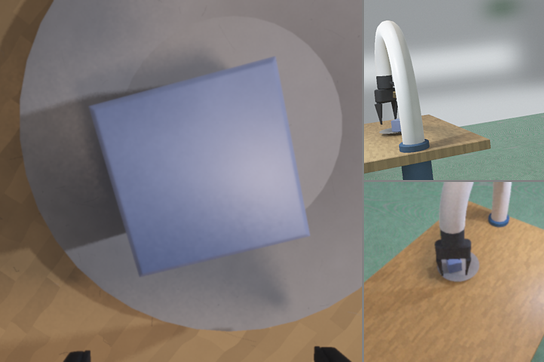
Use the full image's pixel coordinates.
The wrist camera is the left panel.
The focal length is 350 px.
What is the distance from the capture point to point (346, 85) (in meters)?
0.13

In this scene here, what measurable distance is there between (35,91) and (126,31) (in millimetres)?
38

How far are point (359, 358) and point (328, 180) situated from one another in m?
0.09

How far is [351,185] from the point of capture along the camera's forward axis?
5.43 inches

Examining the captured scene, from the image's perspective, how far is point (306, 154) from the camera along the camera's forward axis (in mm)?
139

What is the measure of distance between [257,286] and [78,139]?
89 mm

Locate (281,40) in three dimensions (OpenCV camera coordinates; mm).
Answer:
(37, -51, 131)

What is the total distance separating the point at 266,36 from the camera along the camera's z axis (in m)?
0.13

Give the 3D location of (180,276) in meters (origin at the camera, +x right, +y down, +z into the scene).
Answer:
(-0.001, 0.038, 0.140)

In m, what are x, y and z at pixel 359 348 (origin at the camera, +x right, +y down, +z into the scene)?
(0.080, 0.075, 0.161)

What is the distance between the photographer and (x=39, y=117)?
12.3cm

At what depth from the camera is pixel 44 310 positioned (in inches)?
6.02

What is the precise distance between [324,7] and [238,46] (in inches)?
1.22

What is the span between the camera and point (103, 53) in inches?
4.86

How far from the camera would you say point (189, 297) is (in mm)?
140

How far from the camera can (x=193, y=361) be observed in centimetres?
16.0
